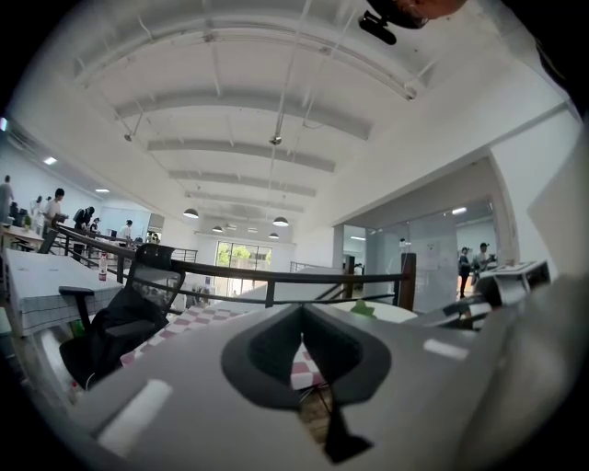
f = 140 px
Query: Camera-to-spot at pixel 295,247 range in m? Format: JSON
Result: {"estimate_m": 6.3}
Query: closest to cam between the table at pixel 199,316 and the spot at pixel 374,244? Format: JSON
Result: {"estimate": "table at pixel 199,316"}
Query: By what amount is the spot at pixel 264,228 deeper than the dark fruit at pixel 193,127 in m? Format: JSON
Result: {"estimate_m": null}
